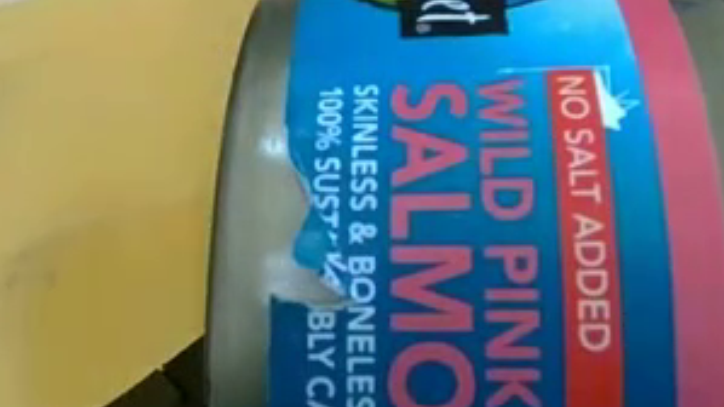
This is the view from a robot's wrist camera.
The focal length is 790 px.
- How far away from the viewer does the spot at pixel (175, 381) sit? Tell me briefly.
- 73 mm, roughly.
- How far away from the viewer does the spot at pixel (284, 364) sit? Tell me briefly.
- 54 mm, roughly.
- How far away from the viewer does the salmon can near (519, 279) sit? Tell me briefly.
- 54 mm, roughly.
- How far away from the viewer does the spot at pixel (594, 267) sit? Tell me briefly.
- 54 mm, roughly.
